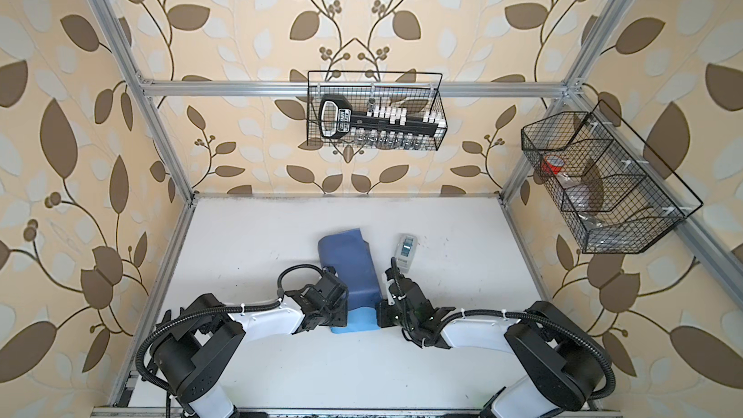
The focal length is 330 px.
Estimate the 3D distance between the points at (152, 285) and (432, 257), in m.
0.890
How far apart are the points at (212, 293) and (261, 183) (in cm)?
75.7
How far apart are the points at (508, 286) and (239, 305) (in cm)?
82.7
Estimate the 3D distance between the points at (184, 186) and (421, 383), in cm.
100.2
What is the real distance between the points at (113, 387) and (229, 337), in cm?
63.5
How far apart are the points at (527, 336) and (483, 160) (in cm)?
81.5
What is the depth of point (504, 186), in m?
1.226
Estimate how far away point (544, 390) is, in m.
0.481
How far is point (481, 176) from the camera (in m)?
1.189
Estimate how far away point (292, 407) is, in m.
0.791
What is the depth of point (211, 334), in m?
0.514
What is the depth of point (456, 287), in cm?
99.1
